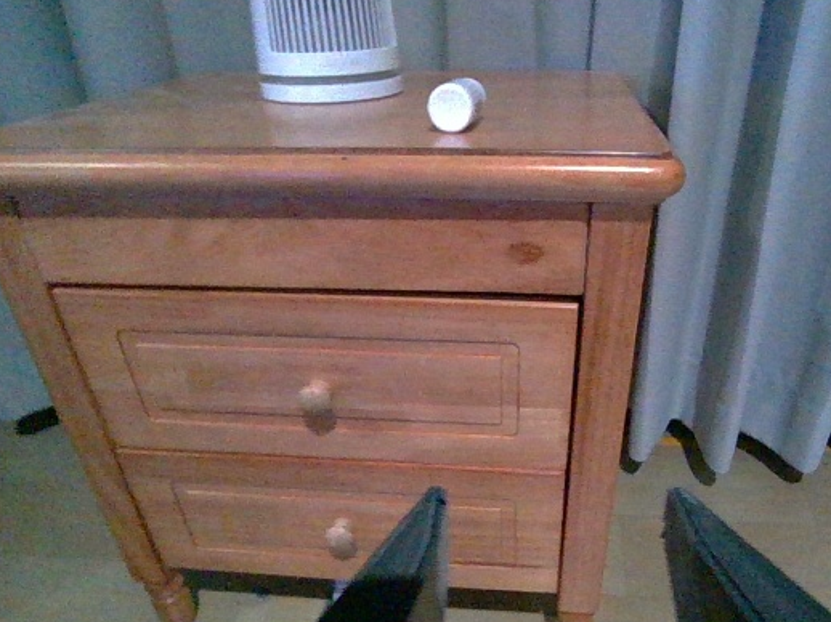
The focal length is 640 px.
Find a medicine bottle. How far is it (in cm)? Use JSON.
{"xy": [456, 103], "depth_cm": 41.6}
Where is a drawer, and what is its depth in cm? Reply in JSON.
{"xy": [198, 379], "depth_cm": 49.4}
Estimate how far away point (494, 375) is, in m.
0.47
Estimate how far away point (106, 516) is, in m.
0.57
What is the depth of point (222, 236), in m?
0.42
